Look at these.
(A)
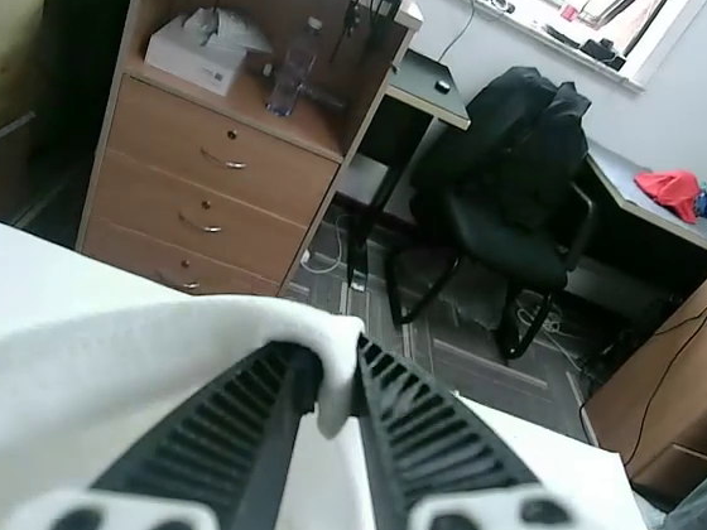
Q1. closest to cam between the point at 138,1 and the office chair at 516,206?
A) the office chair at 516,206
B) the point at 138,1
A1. B

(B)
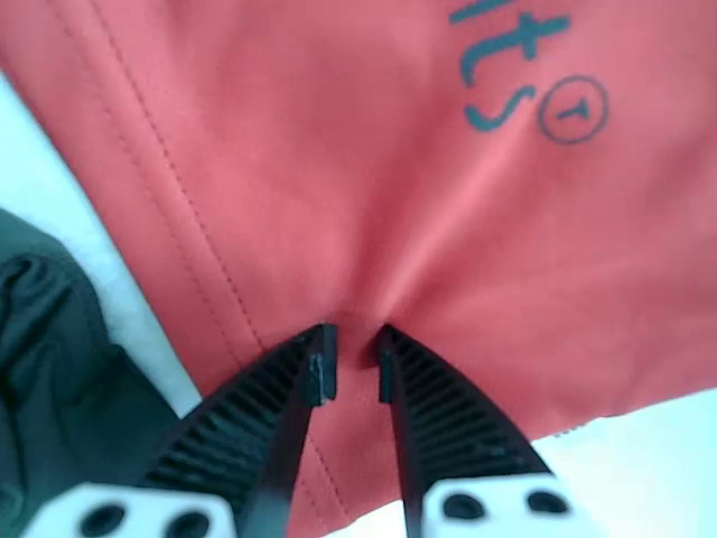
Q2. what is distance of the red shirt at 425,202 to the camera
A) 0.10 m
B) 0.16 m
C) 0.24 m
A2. A

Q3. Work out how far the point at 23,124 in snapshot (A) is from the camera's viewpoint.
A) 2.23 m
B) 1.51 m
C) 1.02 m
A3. B

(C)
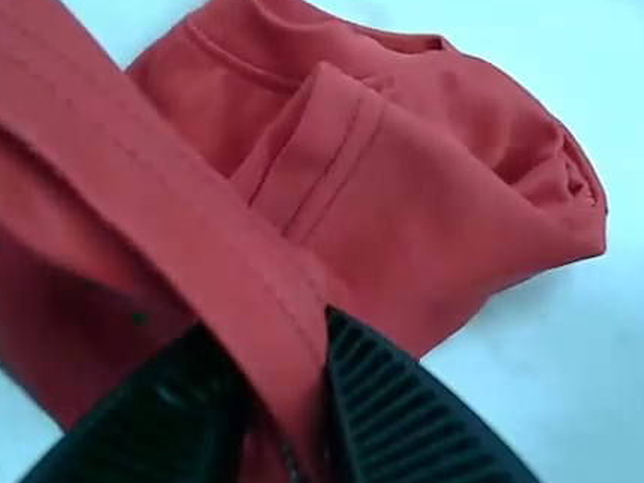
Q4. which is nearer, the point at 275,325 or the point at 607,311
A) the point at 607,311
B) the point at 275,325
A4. B

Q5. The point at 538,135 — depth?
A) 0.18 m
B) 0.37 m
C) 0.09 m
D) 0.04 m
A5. A

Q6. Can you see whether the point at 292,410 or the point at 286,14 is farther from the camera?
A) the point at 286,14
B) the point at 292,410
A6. A

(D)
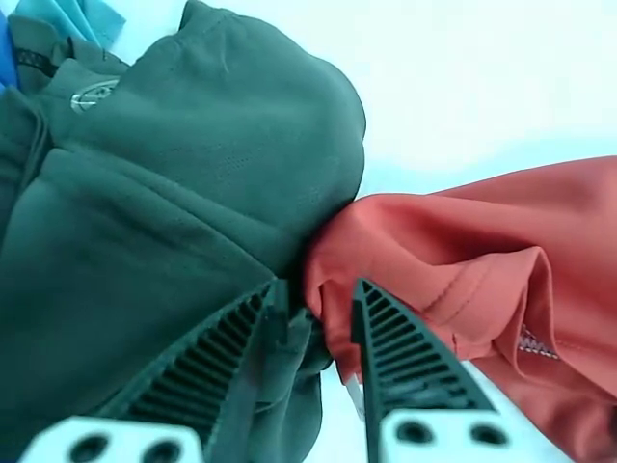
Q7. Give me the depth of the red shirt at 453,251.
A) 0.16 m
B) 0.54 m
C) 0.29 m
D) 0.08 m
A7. A

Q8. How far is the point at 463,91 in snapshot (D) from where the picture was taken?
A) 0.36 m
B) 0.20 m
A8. B

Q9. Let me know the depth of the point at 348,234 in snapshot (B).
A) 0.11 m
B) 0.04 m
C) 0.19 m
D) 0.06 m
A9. A

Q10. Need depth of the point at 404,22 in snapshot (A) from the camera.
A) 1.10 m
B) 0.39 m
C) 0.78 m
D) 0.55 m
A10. A

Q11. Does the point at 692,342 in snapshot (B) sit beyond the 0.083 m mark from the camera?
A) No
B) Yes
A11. B

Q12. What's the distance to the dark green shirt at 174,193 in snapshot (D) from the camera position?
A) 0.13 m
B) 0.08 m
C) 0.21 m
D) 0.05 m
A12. A

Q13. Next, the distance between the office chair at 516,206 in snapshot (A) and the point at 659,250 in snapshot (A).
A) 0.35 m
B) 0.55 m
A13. B

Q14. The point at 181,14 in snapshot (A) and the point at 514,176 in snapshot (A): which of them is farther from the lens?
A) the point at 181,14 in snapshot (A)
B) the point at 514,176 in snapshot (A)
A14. B

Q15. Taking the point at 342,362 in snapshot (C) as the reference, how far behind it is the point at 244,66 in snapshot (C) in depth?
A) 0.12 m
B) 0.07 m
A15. B

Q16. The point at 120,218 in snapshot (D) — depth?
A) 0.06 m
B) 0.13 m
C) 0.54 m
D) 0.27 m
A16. B

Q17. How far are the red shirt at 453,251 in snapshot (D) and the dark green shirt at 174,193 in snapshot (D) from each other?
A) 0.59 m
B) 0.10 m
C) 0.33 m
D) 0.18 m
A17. B

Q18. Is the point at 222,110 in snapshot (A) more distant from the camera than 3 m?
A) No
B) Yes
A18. A

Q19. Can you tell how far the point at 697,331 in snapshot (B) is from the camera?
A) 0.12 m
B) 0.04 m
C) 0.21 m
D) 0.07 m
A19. A

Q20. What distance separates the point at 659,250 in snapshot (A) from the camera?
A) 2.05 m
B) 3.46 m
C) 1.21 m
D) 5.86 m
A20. A

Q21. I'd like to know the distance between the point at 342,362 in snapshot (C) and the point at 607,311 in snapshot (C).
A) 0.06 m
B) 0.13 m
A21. B

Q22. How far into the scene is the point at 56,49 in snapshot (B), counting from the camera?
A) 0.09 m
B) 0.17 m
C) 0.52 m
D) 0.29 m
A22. A

